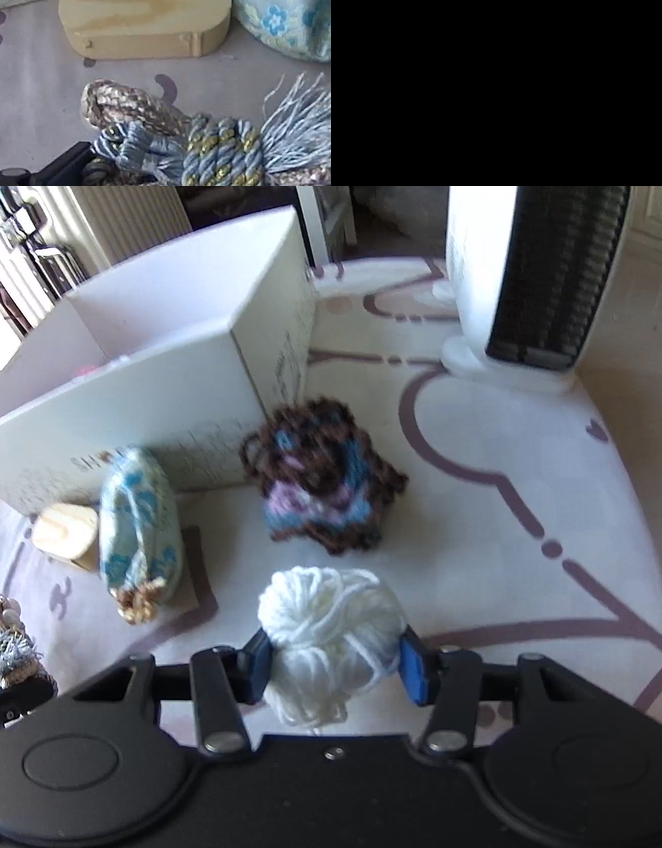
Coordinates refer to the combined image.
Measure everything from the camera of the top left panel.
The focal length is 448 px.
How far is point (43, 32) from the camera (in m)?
0.241
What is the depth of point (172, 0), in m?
0.229
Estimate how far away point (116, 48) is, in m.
0.226
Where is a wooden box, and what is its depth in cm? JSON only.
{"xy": [146, 21], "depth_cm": 22.1}
